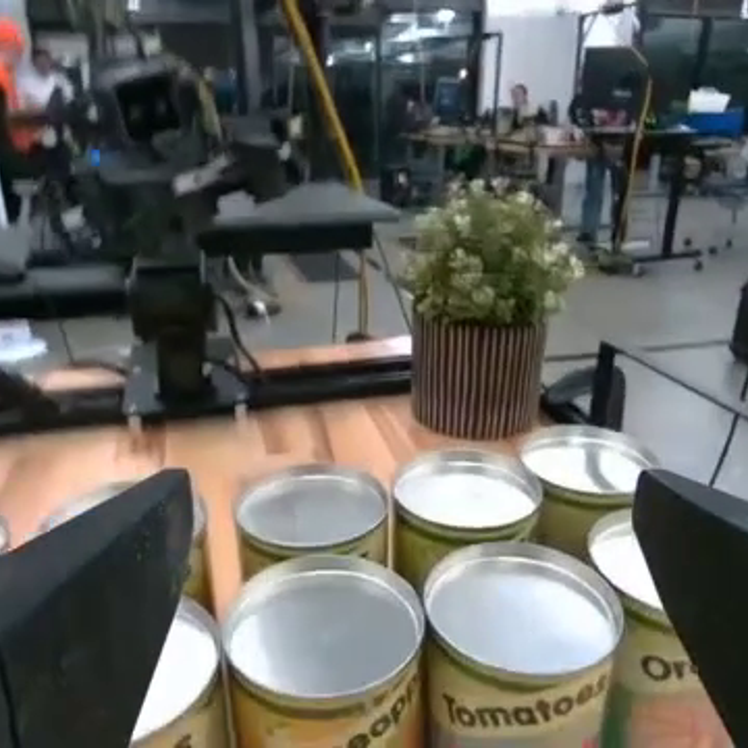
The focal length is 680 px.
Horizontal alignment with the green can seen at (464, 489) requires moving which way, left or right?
right
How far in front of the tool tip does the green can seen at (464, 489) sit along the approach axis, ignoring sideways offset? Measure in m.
0.172 meters
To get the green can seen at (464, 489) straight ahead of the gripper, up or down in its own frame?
down
